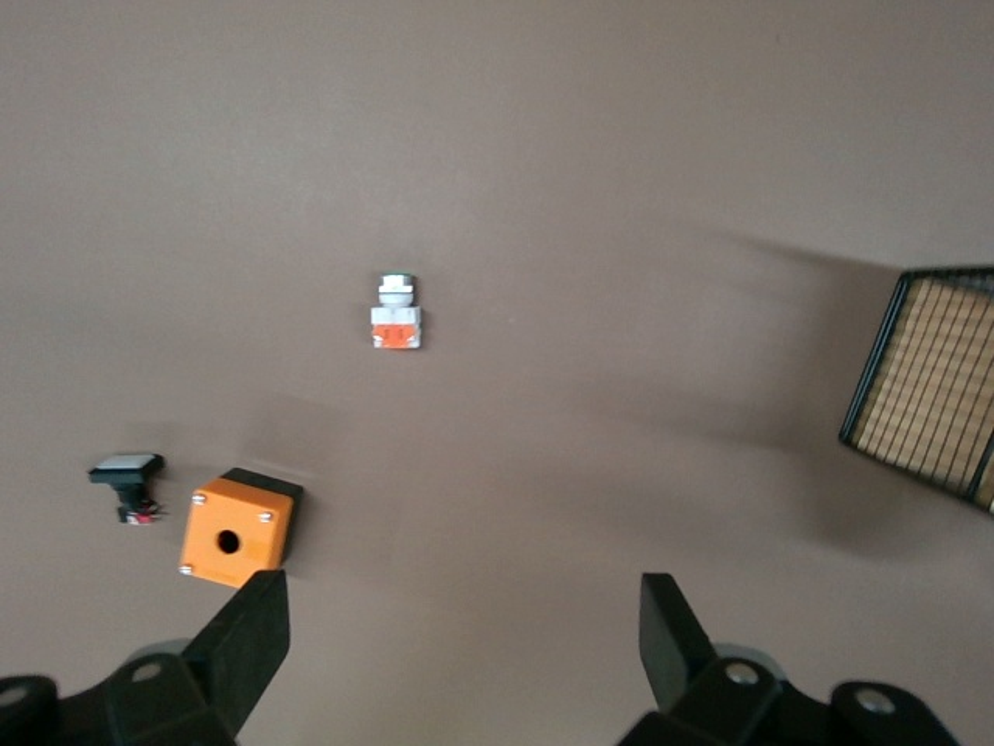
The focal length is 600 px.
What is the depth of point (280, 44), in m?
0.497
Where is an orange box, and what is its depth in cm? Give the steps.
Pixel: (239, 521)
Opposite edges: (222, 582), (254, 472)
Span in the image = sqrt((254 - 222)**2 + (582 - 472)**2) = 115 px
True span ~ 9.8 cm
Distance = focal length * true span / span in the image = 600 * 9.8 / 115 = 51.1 cm
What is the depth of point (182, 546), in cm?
57.3
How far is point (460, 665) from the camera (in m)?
0.581
